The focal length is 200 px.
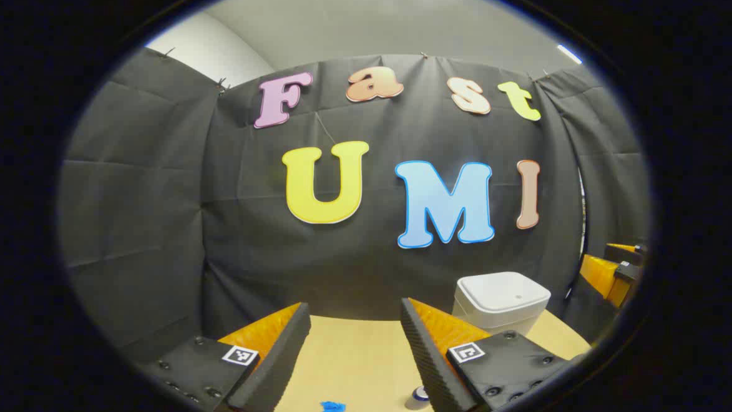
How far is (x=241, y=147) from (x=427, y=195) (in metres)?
0.884

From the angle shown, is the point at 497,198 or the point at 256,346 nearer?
the point at 256,346

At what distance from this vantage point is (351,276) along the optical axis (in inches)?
27.93

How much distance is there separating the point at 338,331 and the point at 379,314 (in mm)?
184

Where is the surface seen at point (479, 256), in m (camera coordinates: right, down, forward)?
(0.426, 0.206, 0.635)

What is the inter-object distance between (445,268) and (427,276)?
74mm

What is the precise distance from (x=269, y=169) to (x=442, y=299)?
927 millimetres

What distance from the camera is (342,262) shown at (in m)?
0.710

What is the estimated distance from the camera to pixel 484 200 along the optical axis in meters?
0.653

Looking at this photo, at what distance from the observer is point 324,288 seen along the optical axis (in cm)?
72.0

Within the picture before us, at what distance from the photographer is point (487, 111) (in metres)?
0.693

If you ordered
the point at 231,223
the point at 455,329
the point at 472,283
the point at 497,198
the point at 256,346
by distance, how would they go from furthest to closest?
the point at 231,223 > the point at 497,198 > the point at 472,283 > the point at 455,329 > the point at 256,346

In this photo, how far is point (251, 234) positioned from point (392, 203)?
60.8 centimetres

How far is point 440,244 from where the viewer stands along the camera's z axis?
25.97 inches

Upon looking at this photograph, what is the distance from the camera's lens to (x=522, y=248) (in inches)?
24.90

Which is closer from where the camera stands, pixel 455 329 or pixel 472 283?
pixel 455 329

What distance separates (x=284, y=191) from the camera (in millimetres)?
761

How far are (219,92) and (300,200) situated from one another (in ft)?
3.629

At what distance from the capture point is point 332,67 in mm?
839

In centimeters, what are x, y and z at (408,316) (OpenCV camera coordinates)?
(3.2, 8.8, 11.9)

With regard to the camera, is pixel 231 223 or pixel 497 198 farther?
pixel 231 223

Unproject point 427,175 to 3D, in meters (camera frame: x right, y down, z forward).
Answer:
(0.218, -0.123, 0.679)

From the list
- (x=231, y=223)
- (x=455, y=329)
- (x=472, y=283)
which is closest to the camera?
(x=455, y=329)
